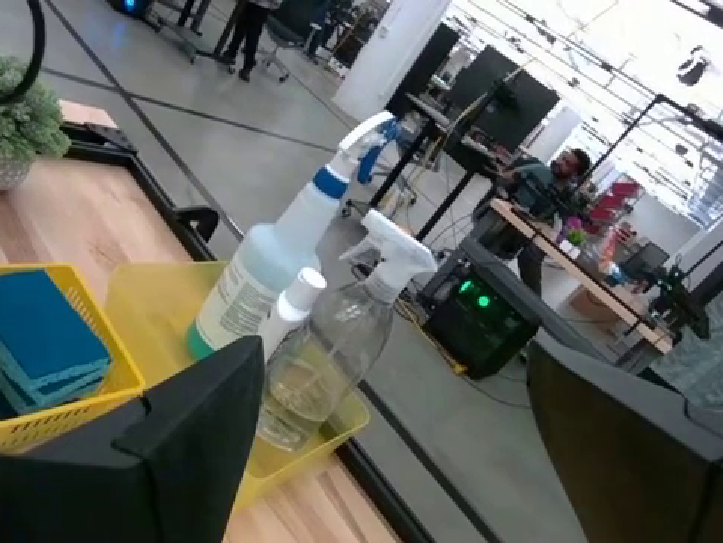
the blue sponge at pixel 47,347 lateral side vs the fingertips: Left.
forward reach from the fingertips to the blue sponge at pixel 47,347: 22.3 centimetres.
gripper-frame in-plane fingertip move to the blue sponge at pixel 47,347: 23.6 centimetres to the left / 12.3 centimetres down.
